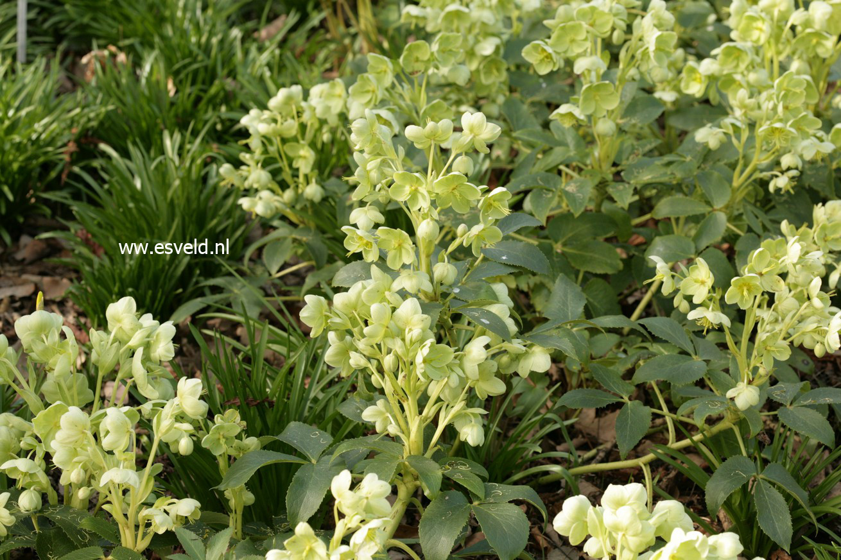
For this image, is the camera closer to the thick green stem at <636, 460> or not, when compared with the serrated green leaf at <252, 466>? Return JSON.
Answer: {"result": false}
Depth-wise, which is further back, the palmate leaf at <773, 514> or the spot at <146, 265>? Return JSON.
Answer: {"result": "spot at <146, 265>"}
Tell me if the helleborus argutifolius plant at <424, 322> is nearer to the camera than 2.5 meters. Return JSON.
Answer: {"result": true}
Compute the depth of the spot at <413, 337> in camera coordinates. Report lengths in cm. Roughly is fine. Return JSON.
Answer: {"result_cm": 116}
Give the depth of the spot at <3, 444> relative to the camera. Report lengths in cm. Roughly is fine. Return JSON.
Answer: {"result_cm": 119}
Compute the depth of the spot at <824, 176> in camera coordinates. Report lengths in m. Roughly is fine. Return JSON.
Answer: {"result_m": 1.73}
